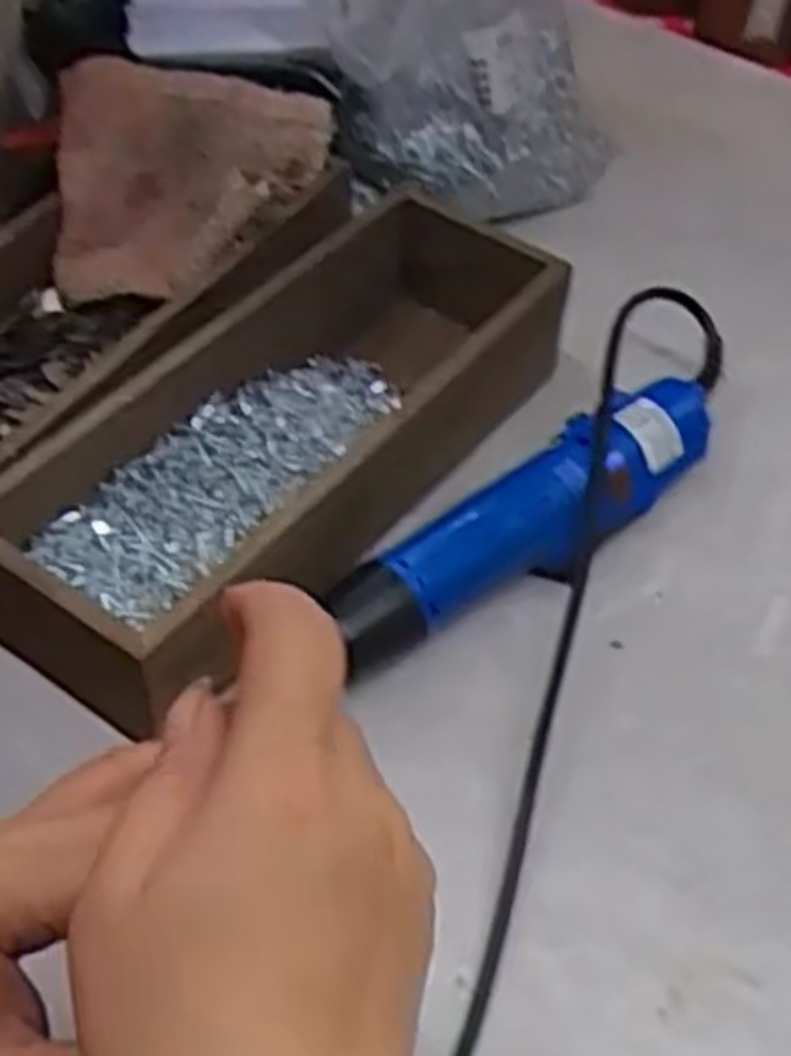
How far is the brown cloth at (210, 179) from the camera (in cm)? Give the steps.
Edge pixels: (57, 158), (329, 158)
True size ≈ 12.7 cm
Size in pixels = 329 − 57 = 272 px
Focal length ≈ 1250 px
Distance = focal length × true size ÷ size in pixels = 1250 × 12.7 ÷ 272 = 58.4 cm
